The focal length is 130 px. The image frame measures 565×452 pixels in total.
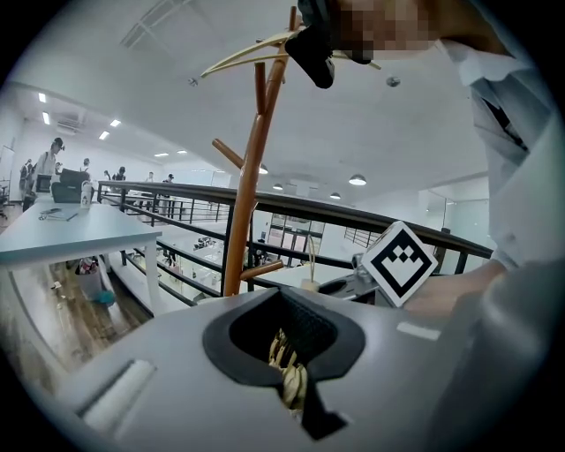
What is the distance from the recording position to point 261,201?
55.6 centimetres

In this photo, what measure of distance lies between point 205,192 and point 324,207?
57.0 centimetres

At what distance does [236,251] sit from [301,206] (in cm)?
35.8

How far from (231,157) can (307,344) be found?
0.903ft

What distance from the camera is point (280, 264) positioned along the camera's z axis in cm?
25.0

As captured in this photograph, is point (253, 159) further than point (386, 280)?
Yes

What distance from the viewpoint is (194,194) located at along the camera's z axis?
0.635 metres

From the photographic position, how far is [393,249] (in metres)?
0.120

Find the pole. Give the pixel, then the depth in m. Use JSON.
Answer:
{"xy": [247, 202], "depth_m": 0.222}

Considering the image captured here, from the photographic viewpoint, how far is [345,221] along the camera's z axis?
1.605ft

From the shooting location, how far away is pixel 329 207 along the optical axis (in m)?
0.506

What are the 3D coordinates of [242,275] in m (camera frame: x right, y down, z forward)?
(-0.073, 0.100, 0.244)

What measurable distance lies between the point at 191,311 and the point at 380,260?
175 millimetres

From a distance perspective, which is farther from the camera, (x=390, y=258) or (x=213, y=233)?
(x=213, y=233)

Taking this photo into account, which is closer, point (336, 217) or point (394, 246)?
point (394, 246)

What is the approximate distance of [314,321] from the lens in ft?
0.211

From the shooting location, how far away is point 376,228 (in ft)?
1.510

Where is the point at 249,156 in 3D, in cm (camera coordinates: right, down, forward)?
(-5.2, -11.5, 20.8)
